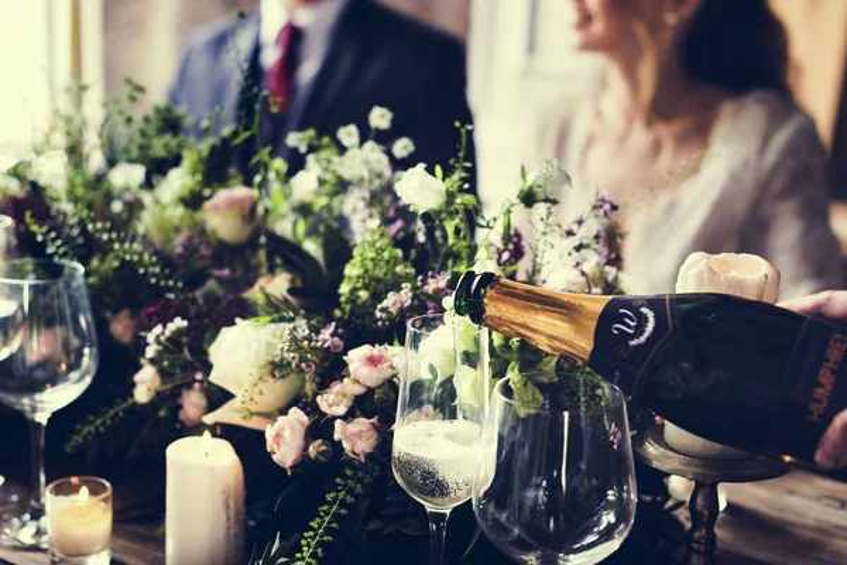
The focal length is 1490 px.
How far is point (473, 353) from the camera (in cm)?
100.6
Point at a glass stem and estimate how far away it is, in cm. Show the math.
Pixel: (37, 465)
Edge pixels: (37, 519), (38, 415)
Apparent size = √((38 - 37)² + (519 - 415)²) = 104 px
Real size ≈ 8.4 cm
Distance = focal length × real size / apparent size = 1490 × 8.4 / 104 = 120.3 cm
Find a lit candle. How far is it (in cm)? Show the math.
Pixel: (79, 517)
Edge pixels: (78, 478), (81, 557)
Apparent size = √((81 - 78)² + (557 - 478)²) = 79 px
Real size ≈ 5.9 cm
Distance = focal length × real size / apparent size = 1490 × 5.9 / 79 = 111.3 cm
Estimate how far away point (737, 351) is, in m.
1.02
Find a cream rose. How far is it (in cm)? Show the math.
Pixel: (250, 375)
Edge pixels: (249, 322), (251, 428)
Apparent size = √((251 - 249)² + (428 - 322)²) = 106 px
Real size ≈ 8.3 cm
Distance = focal length × real size / apparent size = 1490 × 8.3 / 106 = 116.7 cm
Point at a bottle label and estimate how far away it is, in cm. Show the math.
Pixel: (631, 338)
Edge pixels: (606, 377), (655, 297)
Apparent size = √((655 - 606)² + (377 - 297)²) = 94 px
Real size ≈ 6.6 cm
Distance = focal length × real size / apparent size = 1490 × 6.6 / 94 = 104.6 cm
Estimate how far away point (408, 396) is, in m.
1.02
